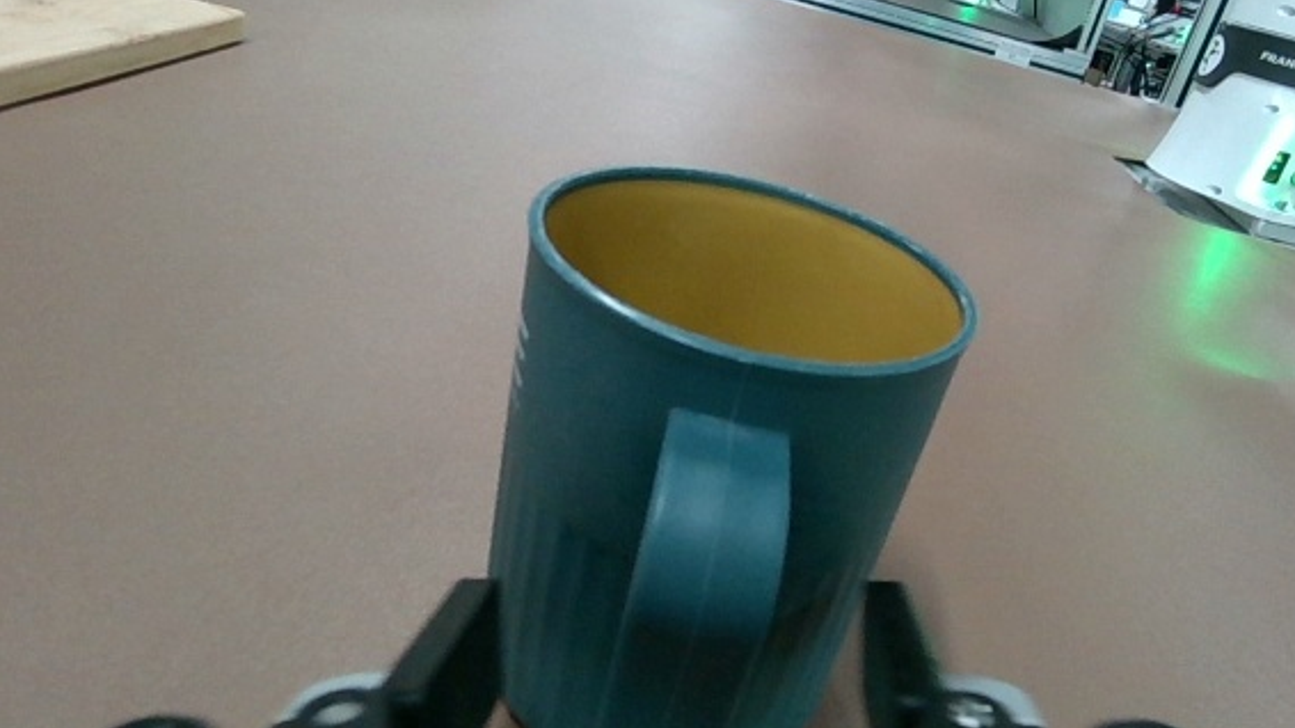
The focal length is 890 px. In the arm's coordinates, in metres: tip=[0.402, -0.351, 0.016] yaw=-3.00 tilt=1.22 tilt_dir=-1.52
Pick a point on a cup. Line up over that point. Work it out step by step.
Cup: at (733, 383)
Where the gripper would land: (654, 715)
Error right in the image ≈ -0.004 m
Error up in the image ≈ -0.017 m (measured parallel to the ground, though from here the point appears above the landing spot)
Image right, in the arm's axes = (cos(yaw), sin(yaw)) = (cos(-3.00), sin(-3.00)) = (-0.990, -0.141)
Image up, in the arm's axes = (-sin(yaw), cos(yaw)) = (0.141, -0.990)
Move = error right × image right + error up × image up = -0.004 × (-0.990, -0.141) + (-0.017) × (0.141, -0.990) = (0.002, 0.017) m
New position = tip + move = (0.402, -0.351) + (0.002, 0.017) = (0.404, -0.334) m
Length of the move = √(0.002² + 0.017²) = 0.017 m
Lined up already (within 0.02 m)? 0.017 < 0.02, so yes
